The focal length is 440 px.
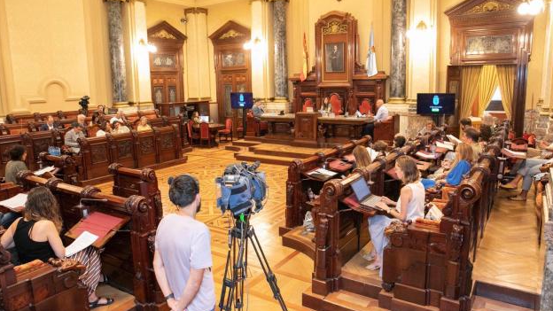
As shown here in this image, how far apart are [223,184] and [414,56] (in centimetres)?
991

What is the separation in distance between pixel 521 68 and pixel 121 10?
36.1ft

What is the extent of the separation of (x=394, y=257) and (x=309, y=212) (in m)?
1.80

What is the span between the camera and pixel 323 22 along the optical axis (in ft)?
42.3

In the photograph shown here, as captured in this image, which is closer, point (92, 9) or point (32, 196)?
point (32, 196)

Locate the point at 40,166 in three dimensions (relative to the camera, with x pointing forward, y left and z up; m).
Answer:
(7.57, 4.09, -0.18)

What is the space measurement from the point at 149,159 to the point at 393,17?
24.1 ft

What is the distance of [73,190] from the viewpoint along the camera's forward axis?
4.26m

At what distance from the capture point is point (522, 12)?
797cm

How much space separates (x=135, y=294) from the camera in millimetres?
3861

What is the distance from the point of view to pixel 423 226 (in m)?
3.67

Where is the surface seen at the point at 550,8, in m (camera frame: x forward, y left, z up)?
(8.87, -5.53, 2.97)

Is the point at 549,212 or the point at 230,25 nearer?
the point at 549,212

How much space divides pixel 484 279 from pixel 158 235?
117 inches

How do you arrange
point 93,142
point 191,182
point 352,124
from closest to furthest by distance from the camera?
point 191,182 → point 93,142 → point 352,124

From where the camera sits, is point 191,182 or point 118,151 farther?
point 118,151

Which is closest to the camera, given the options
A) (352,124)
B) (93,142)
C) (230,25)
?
(93,142)

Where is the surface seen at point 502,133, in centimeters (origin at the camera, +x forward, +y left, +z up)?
(718, -368, 36)

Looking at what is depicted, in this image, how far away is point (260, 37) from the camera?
14.0m

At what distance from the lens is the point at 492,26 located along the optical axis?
34.8ft

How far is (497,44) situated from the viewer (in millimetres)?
10619

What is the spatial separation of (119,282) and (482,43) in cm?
1015

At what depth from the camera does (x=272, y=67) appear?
46.6 feet
